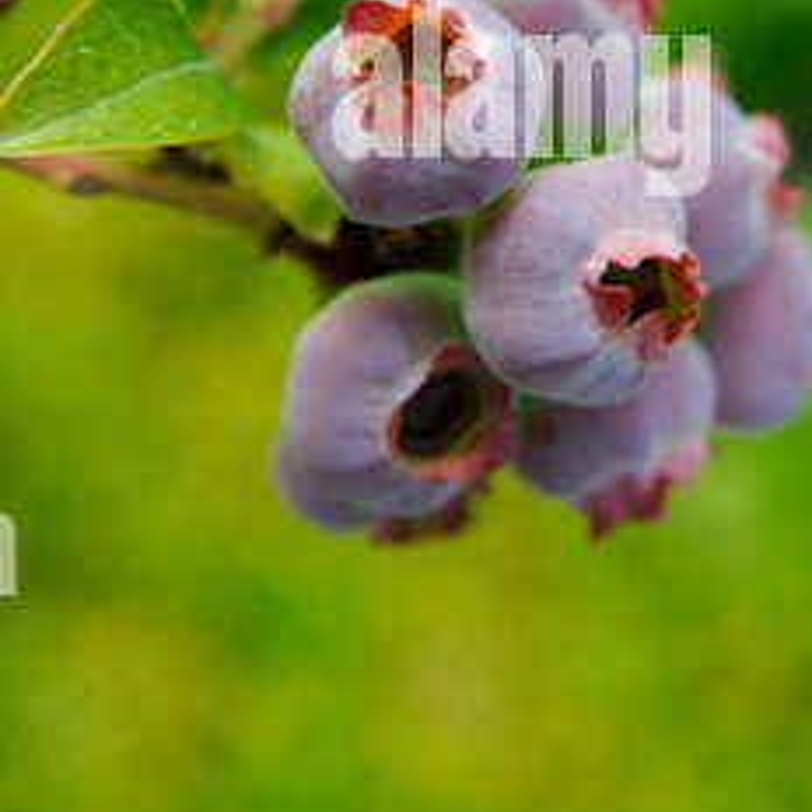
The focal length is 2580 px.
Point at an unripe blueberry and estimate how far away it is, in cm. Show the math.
Pixel: (418, 106)
Edge pixels: (309, 148), (537, 61)
Size in pixels = √((537 - 309)² + (148 - 61)²) = 244 px
Real size ≈ 1.3 cm
Distance = focal length × real size / size in pixels = 2580 × 1.3 / 244 = 13.7 cm
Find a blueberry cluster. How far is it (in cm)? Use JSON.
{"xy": [544, 260], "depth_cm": 14.2}
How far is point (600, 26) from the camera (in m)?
0.155
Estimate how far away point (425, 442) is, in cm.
15.2
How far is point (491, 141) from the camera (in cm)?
13.6
